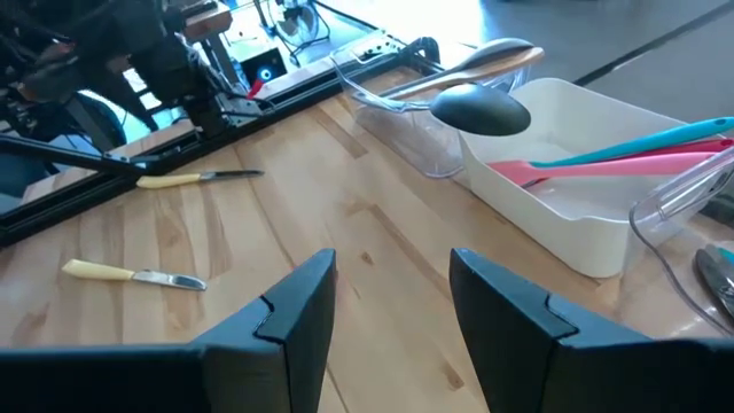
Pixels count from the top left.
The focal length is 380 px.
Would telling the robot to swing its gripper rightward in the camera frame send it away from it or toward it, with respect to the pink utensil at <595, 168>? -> Toward it
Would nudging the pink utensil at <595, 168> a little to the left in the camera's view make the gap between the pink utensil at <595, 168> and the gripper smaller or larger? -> Smaller
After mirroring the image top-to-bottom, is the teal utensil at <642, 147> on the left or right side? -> Right
